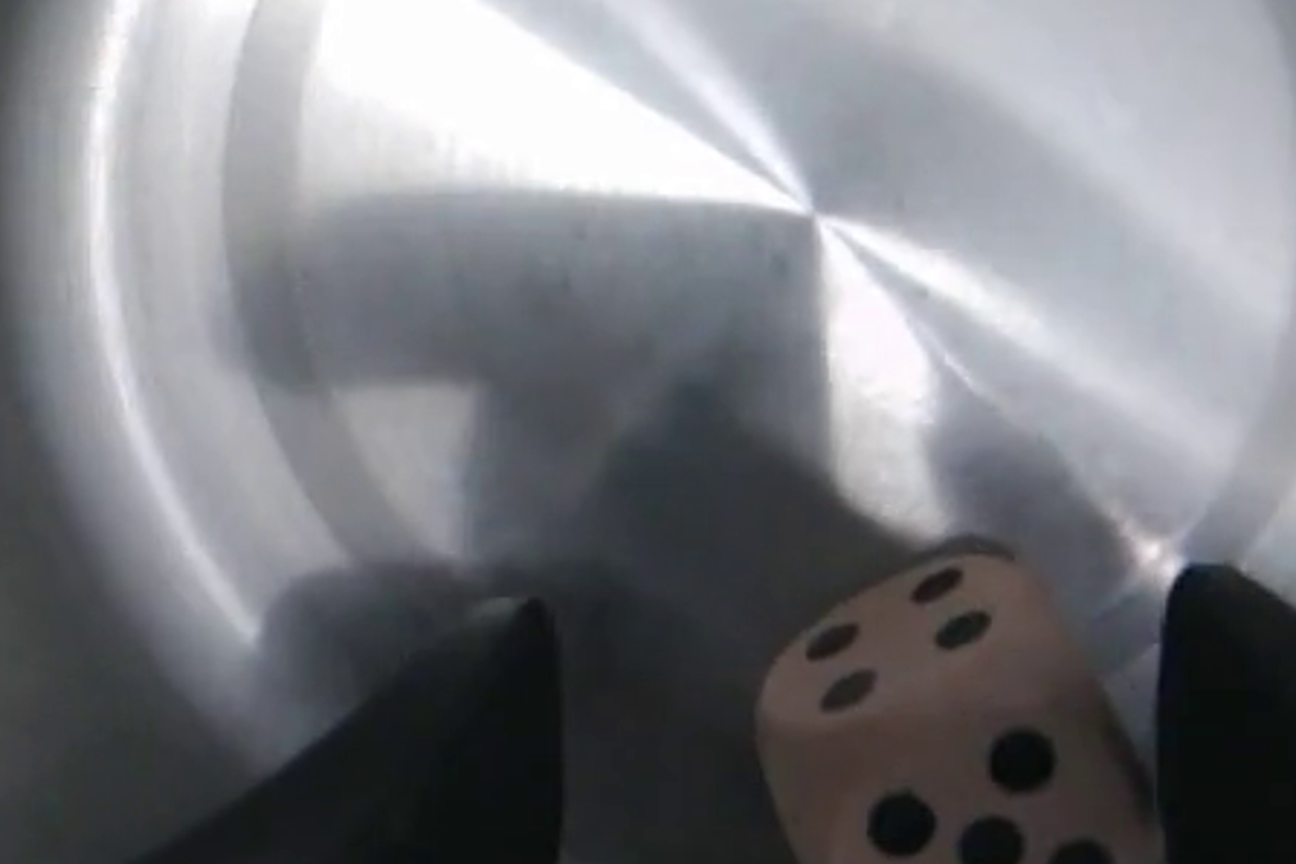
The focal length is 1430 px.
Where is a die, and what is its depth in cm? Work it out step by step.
Pixel: (958, 790)
Edges: (799, 859), (1112, 708)
Apparent size = sqrt((1112 - 799)^2 + (859 - 708)^2) = 348 px
Real size: about 2.9 cm
Distance = focal length * real size / apparent size = 1430 * 2.9 / 348 = 11.9 cm
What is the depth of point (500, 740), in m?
0.099
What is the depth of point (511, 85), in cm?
14.4
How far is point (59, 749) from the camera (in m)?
0.123
